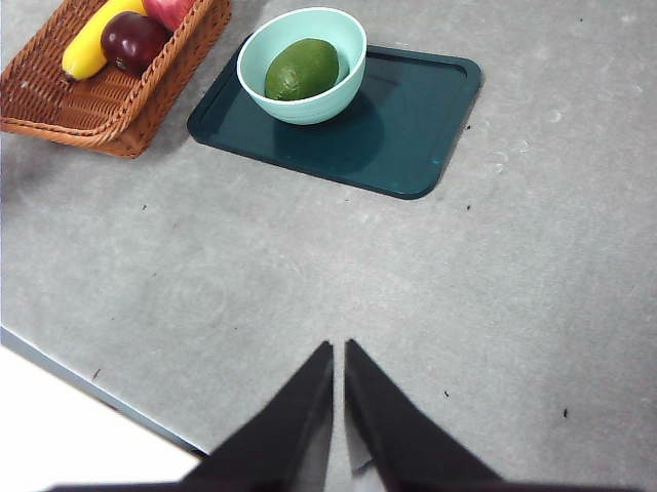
How much distance lies between the surface at (268, 111) and the dark tray near (411, 123), point to point? Measure in inches. Number only. Answer: 5.1
Need depth of the avocado near (303, 69) from the camera. Measure in inches. Number only. Answer: 16.3
Depth estimate for the dark tray near (411, 123), please. Measure in inches. Number only. Answer: 16.8
How far is the pale teal bowl near (309, 103) from where the picture was taken? Measure in inches. Number only. Answer: 15.3
From the camera's point of view, how much farther is the surface at (112, 314) than the surface at (437, 437)? Measure in inches. Number only. Answer: 12.6
